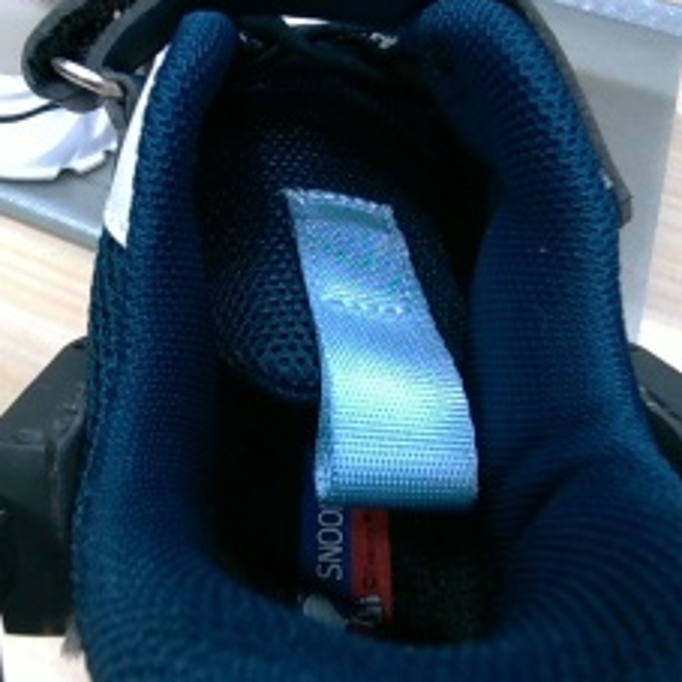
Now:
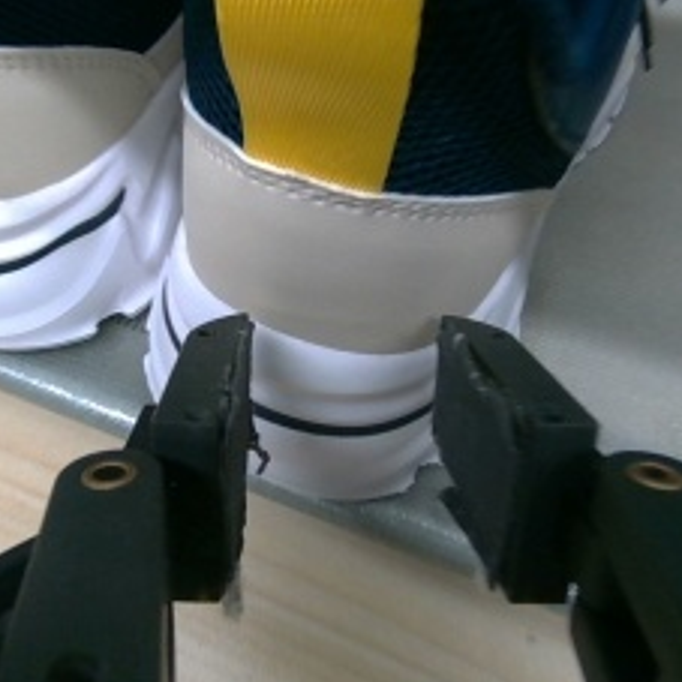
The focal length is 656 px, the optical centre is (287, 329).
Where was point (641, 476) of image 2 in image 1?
on the gripper
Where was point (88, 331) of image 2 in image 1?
[52, 174]
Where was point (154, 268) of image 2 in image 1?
[99, 145]
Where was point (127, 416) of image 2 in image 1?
[71, 223]
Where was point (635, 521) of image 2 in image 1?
on the gripper
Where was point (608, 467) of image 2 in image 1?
on the gripper
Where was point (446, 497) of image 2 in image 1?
hidden
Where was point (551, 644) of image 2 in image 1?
hidden
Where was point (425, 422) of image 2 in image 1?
hidden
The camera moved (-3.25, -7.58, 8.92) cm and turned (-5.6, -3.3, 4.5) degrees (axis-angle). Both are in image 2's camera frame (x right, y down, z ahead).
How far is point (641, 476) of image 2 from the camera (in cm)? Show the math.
Same point in image 1: it moves with the camera, so can't triangulate
Depth ≈ 6.9 cm
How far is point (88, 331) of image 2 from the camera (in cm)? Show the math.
Same point in image 1: (52, 174)
Lens distortion: small
Corrected for the turn = (52, 174) rotated by (5.6, 3.3, -4.5) degrees = (74, 126)
Parallax in y = 126 - 331 = -205 px
Pixels from centre = 126 - 329 = -203 px
Depth = (focal length × move down - pixels from centre × move ahead) / parallax = (656 × (-7.58) - (-203) × 8.92) / (-205) = (-4972.48 - (-1810.76)) / (-205) = -3161.72 / (-205) = 15.4 cm
